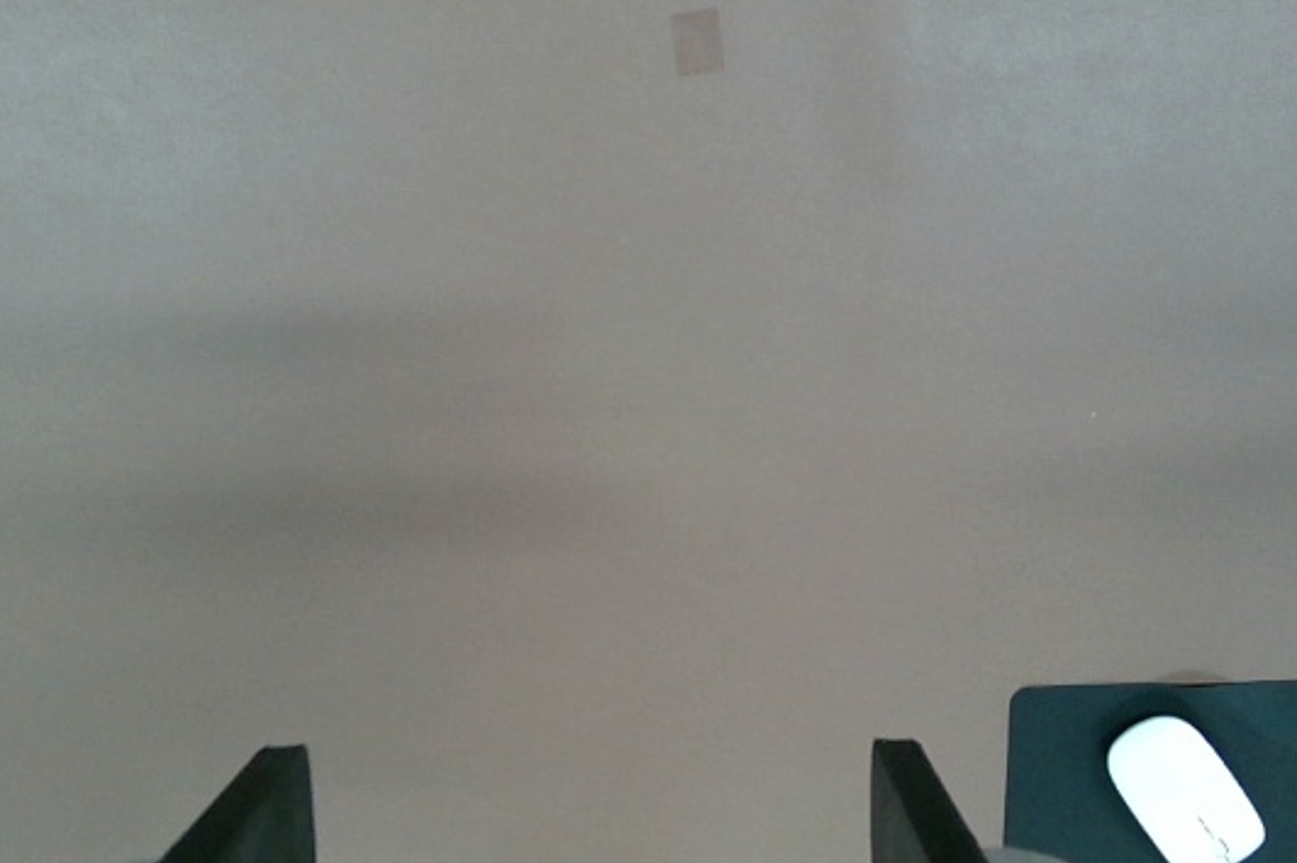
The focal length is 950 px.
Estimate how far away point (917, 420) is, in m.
0.502
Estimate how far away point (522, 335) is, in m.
0.497
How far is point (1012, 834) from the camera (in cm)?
55.9
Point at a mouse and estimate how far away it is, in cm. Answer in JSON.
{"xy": [1176, 783], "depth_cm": 52.8}
